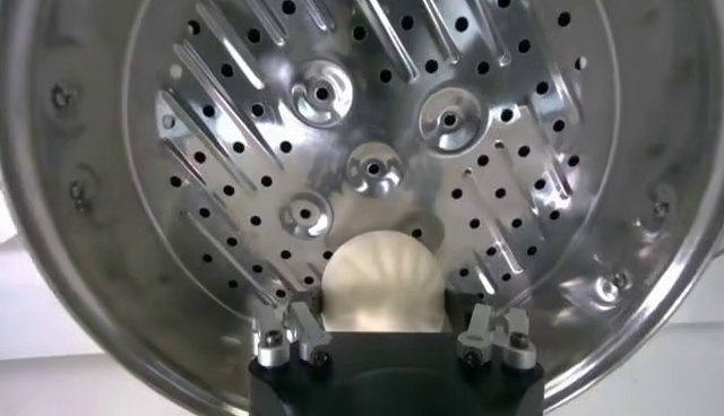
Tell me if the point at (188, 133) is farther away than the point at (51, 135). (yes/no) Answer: Yes
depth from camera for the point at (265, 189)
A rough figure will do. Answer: I'd say 22 centimetres.
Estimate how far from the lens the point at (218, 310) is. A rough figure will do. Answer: Looks like 25 centimetres.
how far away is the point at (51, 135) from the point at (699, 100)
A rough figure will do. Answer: Straight line: 26 centimetres.
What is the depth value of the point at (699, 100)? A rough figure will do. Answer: I'd estimate 15 centimetres.
